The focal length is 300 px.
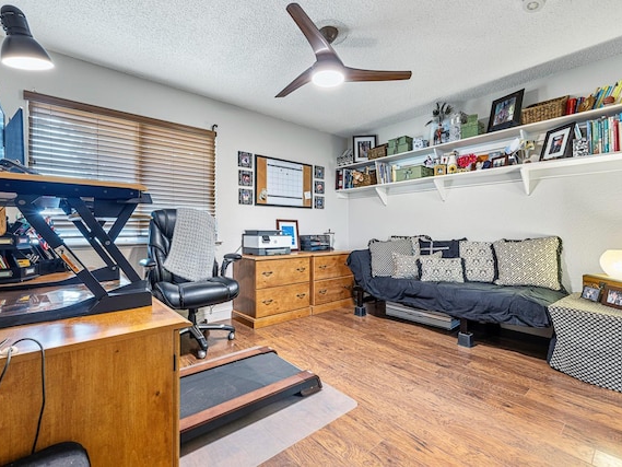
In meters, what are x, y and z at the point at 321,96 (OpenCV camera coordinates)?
(0.11, -1.41, 3.14)

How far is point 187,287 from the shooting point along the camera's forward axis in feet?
7.68

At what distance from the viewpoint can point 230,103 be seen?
334 centimetres

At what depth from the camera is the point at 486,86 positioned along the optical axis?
2968 mm

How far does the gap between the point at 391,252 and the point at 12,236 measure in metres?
2.98

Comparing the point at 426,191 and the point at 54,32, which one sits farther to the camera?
the point at 426,191

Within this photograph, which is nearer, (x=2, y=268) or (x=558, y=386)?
(x=2, y=268)

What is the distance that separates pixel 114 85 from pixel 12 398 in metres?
2.81

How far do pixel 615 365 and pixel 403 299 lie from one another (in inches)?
57.6

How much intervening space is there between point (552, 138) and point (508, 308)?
60.5 inches

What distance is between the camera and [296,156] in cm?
401

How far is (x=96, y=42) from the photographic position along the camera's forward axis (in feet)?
7.29

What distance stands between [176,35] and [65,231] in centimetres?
175

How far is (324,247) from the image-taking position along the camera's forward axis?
4.00 meters

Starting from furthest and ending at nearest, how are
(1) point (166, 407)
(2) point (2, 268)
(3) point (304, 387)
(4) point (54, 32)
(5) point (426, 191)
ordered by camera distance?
(5) point (426, 191), (4) point (54, 32), (3) point (304, 387), (2) point (2, 268), (1) point (166, 407)

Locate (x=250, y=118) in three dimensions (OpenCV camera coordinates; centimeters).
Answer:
(-70, -134, 355)

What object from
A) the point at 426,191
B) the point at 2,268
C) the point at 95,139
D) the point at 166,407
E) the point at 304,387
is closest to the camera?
the point at 166,407

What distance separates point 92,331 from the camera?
77 cm

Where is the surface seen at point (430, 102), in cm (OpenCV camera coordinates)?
(130, -143, 332)

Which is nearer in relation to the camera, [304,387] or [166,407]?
[166,407]

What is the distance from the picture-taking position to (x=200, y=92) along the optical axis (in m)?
3.07

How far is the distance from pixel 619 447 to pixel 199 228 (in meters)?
2.88

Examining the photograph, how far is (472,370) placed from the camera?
213 cm
